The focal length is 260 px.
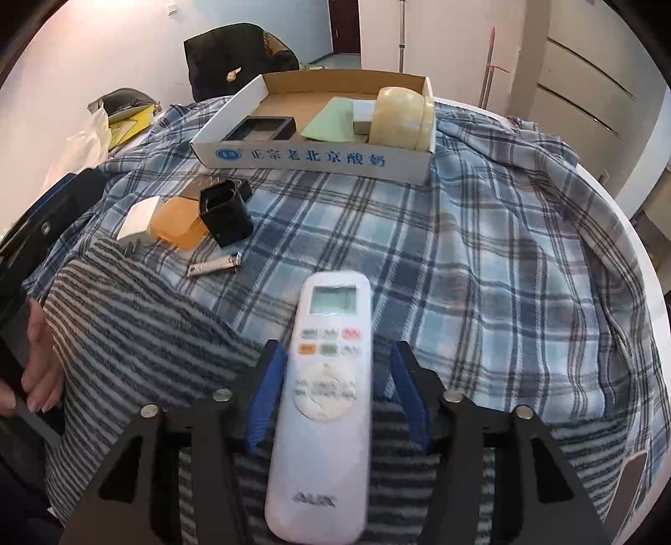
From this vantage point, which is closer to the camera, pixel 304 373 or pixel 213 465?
pixel 213 465

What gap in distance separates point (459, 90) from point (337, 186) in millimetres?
1546

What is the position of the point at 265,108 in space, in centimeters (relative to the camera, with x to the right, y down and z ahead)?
(-9.6, -23.8, 29.3)

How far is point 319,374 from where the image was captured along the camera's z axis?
0.112 metres

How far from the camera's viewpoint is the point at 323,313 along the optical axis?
0.137 meters

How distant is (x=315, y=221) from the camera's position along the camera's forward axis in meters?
0.193

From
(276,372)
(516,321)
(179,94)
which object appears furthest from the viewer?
(179,94)

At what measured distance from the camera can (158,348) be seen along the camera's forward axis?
11.3 cm

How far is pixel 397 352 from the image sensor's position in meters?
0.107

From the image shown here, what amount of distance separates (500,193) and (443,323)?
154 millimetres

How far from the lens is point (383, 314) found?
15.3 cm

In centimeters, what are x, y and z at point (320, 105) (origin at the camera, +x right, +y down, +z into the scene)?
(-1.8, -22.6, 27.9)

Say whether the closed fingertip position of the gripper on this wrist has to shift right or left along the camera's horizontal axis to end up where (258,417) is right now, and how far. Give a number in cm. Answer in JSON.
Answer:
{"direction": "left", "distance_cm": 2.7}

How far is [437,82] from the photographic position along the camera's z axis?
43.49 inches

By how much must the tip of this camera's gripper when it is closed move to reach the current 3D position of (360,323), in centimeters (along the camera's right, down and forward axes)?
(1.2, -1.5, 0.1)

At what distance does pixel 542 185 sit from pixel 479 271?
0.156 metres

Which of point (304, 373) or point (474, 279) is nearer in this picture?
point (304, 373)

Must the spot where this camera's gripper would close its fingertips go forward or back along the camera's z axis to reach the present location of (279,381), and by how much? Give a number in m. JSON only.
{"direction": "back", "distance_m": 0.023}

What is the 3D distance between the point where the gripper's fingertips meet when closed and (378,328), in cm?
3.3

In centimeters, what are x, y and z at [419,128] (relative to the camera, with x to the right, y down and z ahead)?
(6.4, -11.5, 16.3)

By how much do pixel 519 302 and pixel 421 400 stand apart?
0.410ft

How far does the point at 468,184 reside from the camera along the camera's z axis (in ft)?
0.638

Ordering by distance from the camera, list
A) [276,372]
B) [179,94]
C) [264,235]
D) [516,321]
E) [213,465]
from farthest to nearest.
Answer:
[179,94] > [264,235] > [516,321] > [276,372] > [213,465]

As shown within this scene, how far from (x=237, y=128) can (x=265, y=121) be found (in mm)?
33

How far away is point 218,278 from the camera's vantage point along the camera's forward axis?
17.4 centimetres

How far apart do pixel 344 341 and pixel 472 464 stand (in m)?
0.085

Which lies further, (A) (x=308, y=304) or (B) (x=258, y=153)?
(B) (x=258, y=153)
